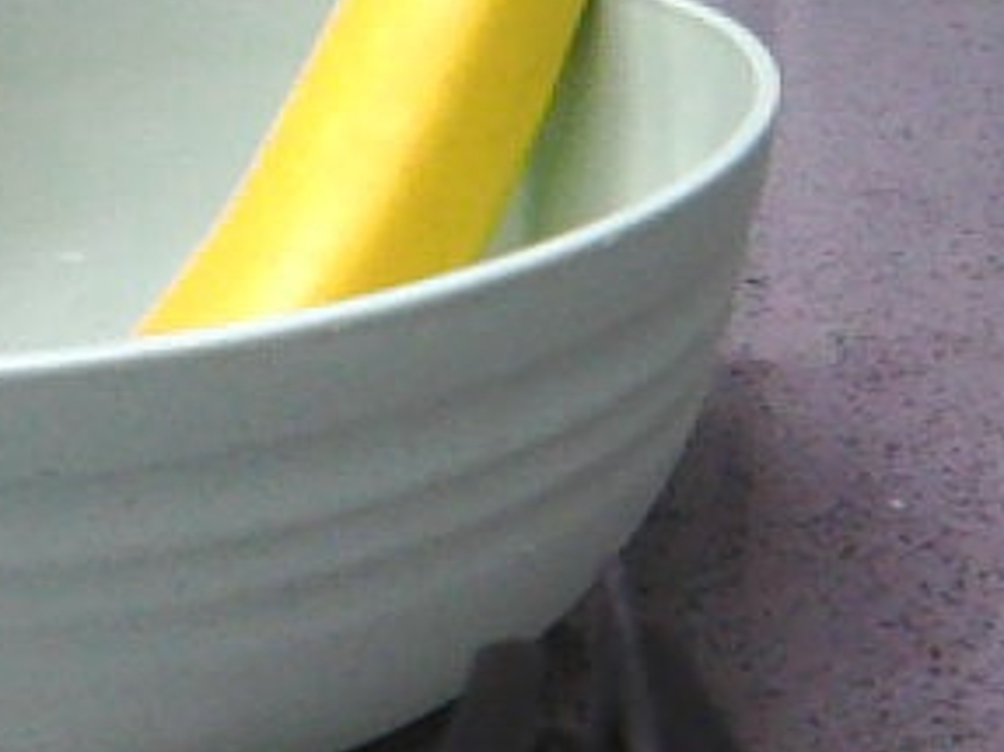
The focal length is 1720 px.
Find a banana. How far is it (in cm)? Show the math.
Pixel: (379, 180)
Opposite edges: (312, 51), (518, 177)
Span in pixels = √((518 − 312)² + (177 − 51)²) = 241 px
Actual span ≈ 4.2 cm
Distance from the camera = focal length × actual span ÷ span in pixels = 1720 × 4.2 ÷ 241 = 30.0 cm
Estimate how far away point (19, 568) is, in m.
0.18
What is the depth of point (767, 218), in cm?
47.2
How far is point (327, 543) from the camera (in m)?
0.19
